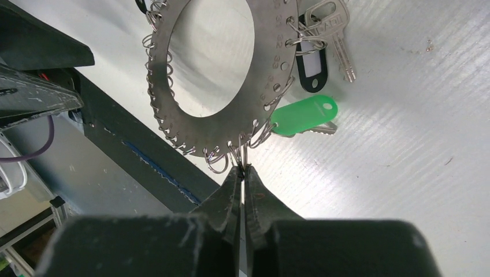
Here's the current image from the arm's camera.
In this picture, how far from the camera is the black tag at (x=317, y=80)?
A: 32.3 cm B: 4.8 cm C: 17.1 cm D: 9.1 cm
Answer: C: 17.1 cm
Width of the green tag at (x=314, y=111) please.
Answer: 2.0 cm
Can you estimate how far the green tag at (x=314, y=111) is from the black tag at (x=317, y=80)?
A: 0.2 cm B: 2.2 cm C: 1.1 cm D: 0.5 cm
Answer: B: 2.2 cm
Could you tell me how long the green tag at (x=314, y=111) is in the real world?
A: 4.1 cm B: 8.9 cm C: 1.9 cm D: 19.1 cm
Answer: A: 4.1 cm
